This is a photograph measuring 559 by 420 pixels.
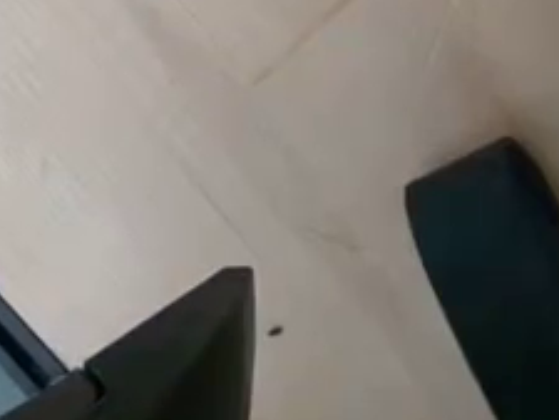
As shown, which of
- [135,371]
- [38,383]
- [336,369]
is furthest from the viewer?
[38,383]

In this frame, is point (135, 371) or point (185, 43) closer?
point (135, 371)

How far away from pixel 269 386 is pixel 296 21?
0.277 ft

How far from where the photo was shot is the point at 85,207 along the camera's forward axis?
6.99 inches

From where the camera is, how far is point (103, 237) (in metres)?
0.180

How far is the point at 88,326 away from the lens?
197mm

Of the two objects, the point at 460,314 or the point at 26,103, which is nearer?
the point at 460,314

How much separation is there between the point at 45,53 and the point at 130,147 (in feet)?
0.082

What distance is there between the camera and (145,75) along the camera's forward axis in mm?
153

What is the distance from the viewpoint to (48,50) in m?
0.160

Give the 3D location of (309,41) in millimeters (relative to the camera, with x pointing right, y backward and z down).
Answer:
(5, -135, -29)

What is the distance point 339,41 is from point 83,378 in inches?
3.05

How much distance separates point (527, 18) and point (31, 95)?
0.102 meters

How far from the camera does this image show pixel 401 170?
0.139 m

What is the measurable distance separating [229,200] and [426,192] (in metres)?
0.045

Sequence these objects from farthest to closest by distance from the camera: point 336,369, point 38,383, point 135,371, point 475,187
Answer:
point 38,383, point 336,369, point 475,187, point 135,371

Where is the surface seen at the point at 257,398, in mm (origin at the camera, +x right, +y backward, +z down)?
(-5, -184, 42)

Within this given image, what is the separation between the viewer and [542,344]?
0.129 metres

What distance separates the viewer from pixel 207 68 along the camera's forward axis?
5.76 inches

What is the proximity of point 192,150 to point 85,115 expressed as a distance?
0.025 m

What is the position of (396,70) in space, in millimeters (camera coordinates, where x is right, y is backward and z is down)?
(19, -131, -23)

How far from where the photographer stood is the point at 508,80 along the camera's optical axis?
0.405 feet
